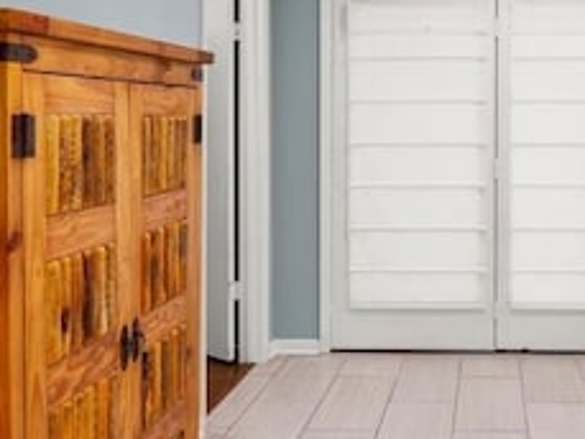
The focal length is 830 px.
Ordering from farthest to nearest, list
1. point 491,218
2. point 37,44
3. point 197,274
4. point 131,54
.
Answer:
point 491,218, point 197,274, point 131,54, point 37,44

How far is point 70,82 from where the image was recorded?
188cm

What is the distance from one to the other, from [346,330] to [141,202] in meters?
2.87

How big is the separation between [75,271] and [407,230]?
3093 mm

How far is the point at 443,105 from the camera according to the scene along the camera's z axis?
4.67m

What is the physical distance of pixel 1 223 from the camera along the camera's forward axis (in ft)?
5.49

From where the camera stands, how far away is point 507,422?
3747 millimetres

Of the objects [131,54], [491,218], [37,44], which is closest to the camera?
[37,44]

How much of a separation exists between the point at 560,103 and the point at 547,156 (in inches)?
12.6

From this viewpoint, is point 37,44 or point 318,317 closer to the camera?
point 37,44

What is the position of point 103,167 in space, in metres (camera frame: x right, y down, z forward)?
(-0.42, -0.13, 2.04)

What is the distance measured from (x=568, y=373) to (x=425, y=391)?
2.64ft

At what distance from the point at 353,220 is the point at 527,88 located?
49.9 inches

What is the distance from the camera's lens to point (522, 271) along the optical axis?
469 centimetres

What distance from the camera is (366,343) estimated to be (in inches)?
194

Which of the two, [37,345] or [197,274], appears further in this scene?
[197,274]

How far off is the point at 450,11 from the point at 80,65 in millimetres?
3111

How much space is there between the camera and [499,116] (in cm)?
460

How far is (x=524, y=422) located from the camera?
12.2ft

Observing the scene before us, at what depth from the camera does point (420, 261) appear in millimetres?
4818

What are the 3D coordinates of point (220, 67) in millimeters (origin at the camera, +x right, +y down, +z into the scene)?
(-373, -850, 4688)

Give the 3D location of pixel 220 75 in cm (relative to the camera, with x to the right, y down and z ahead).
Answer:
(-37, -81, 469)
